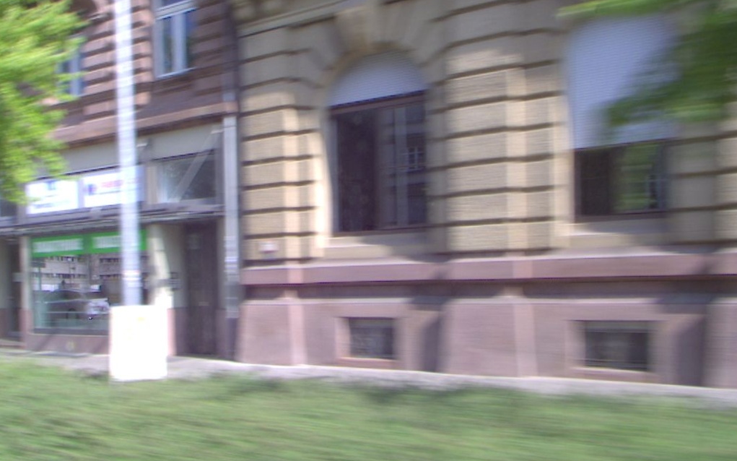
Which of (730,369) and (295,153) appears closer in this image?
(730,369)

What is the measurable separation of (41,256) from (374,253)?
8366mm

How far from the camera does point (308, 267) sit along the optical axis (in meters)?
11.8

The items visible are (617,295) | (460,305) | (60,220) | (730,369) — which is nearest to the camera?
(730,369)

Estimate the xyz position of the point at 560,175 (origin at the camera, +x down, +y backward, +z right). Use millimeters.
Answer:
(-707, -10216, 2604)

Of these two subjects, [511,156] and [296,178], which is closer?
[511,156]

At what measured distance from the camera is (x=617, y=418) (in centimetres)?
503

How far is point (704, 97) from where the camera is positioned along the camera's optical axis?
204 inches

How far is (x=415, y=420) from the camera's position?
5.29 m

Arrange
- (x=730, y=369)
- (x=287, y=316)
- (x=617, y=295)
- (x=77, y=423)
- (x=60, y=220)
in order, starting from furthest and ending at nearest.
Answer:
(x=60, y=220) > (x=287, y=316) > (x=617, y=295) > (x=730, y=369) > (x=77, y=423)

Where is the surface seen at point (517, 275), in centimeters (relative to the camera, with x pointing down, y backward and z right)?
(62, -1010, 203)

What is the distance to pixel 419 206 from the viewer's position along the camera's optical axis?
1926cm

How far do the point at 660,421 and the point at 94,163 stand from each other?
39.8 ft

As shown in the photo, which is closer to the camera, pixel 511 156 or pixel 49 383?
pixel 49 383

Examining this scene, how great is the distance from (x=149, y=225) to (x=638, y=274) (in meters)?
8.67

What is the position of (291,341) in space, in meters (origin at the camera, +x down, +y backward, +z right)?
(1.77, -11.67, -1.29)

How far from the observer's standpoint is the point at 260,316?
12.0 meters

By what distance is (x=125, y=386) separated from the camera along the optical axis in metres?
7.10

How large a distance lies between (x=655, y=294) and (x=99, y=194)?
10.4 meters

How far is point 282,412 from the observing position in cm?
585

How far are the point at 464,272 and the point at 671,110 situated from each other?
481cm

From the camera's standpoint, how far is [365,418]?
5587mm

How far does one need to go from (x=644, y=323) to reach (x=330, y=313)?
15.1 feet
